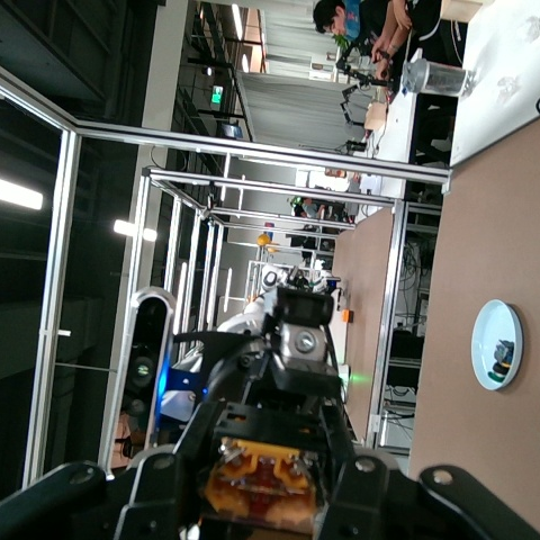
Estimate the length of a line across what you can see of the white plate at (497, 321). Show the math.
Physical span ≈ 18.3 cm
Edge pixels: (497, 299), (497, 388)
Span in the image = 388 − 299 = 89 px
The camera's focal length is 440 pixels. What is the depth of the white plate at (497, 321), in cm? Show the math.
Depth = focal length × physical span ÷ span in the image = 440 × 18.3 ÷ 89 = 90.5 cm
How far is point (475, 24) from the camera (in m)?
1.304
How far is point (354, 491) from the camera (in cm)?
10.5
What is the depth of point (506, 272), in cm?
92.8
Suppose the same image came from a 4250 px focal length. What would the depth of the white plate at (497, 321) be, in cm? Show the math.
Depth = focal length × physical span ÷ span in the image = 4250 × 18.3 ÷ 89 = 873.9 cm
